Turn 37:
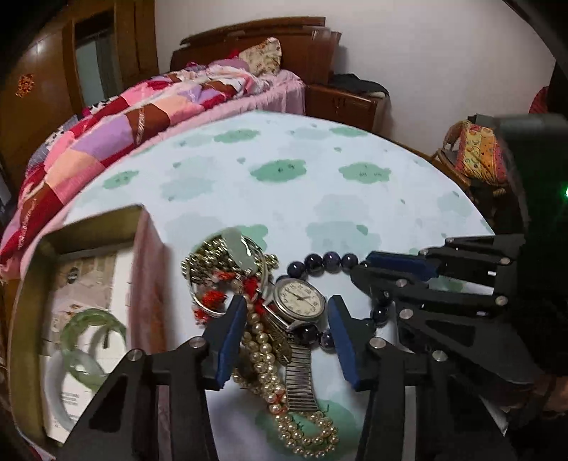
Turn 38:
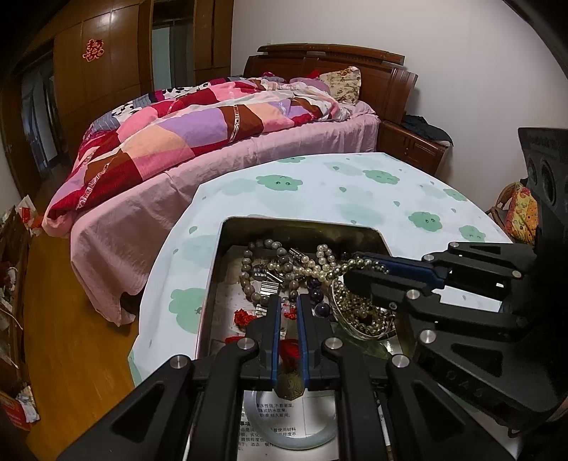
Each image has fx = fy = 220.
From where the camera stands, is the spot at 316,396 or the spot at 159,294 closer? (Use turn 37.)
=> spot at 316,396
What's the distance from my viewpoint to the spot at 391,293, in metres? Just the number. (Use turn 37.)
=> 0.118
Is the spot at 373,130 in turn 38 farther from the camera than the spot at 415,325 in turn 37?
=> yes
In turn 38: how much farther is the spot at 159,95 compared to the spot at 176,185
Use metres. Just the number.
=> 0.674
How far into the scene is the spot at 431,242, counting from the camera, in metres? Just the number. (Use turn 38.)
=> 0.257
